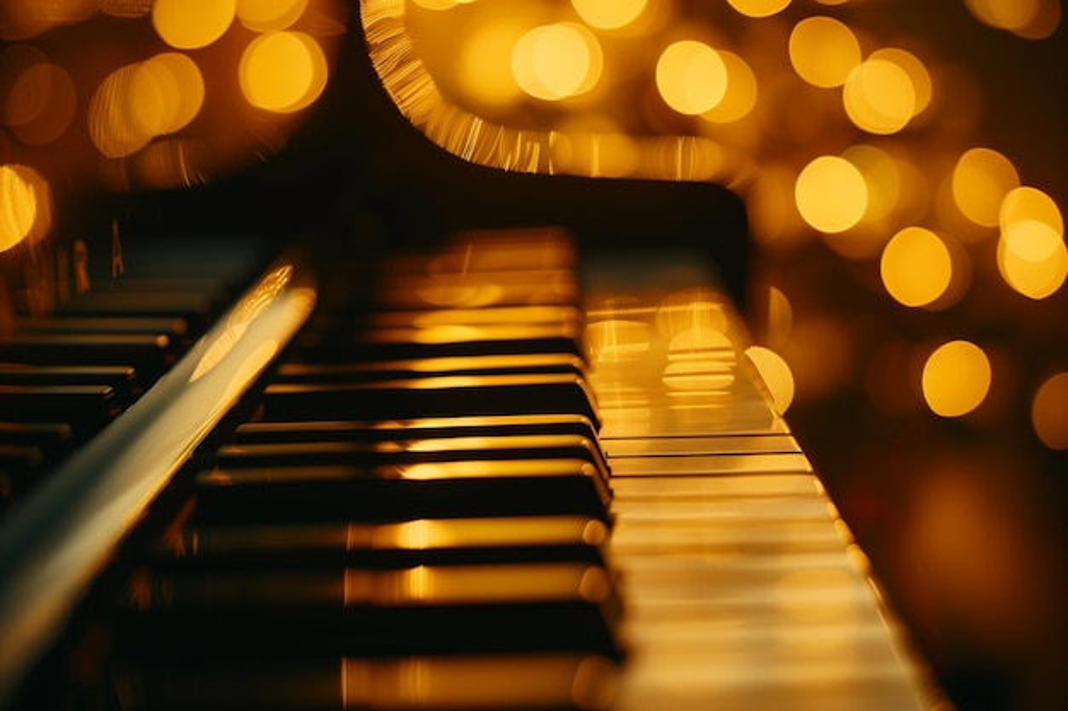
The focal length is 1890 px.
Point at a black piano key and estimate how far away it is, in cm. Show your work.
Pixel: (372, 612)
Edges: (120, 616), (618, 606)
Size in the image = √((618 - 120)² + (616 - 606)²) = 498 px
Real size ≈ 9.3 cm
Depth = focal length × real size / size in the image = 1890 × 9.3 / 498 = 35.3 cm
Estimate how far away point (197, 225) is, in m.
0.46
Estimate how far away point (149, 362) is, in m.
0.40
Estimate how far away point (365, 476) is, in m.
0.38
